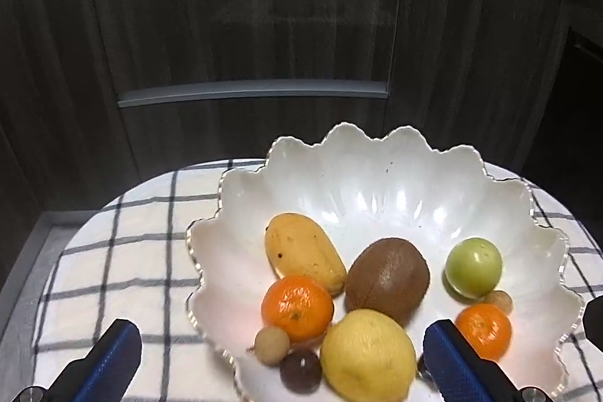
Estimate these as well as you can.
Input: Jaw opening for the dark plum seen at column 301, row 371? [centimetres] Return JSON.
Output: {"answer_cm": 2.5}
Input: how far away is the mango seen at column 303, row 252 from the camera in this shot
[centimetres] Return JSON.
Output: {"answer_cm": 25.8}
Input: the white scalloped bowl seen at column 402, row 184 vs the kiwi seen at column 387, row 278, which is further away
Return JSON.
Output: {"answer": "white scalloped bowl"}
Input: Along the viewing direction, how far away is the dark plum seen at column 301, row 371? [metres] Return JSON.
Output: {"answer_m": 0.200}
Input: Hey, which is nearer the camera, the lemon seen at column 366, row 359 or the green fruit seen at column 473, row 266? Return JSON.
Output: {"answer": "lemon"}
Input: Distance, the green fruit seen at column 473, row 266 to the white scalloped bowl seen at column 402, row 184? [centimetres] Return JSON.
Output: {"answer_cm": 12.0}
